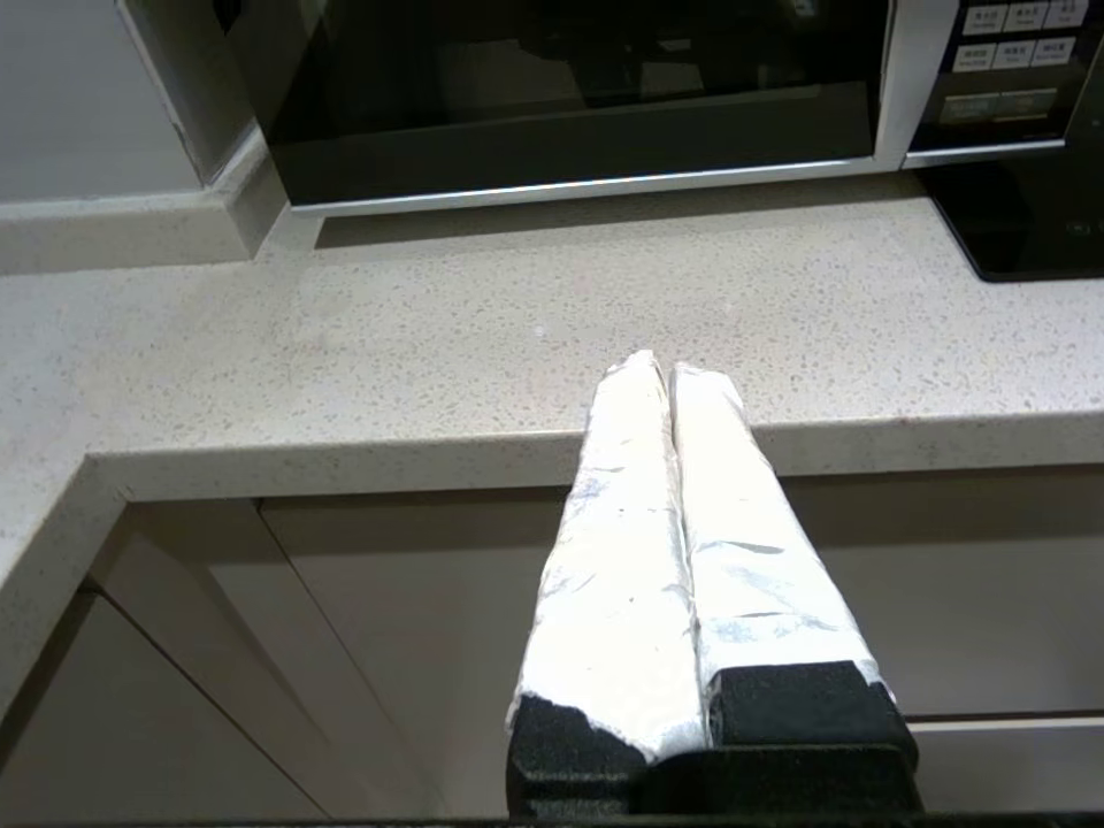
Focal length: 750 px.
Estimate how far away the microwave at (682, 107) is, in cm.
43.9
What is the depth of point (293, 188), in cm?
46.5
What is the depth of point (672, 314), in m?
0.408
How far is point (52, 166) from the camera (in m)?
0.467
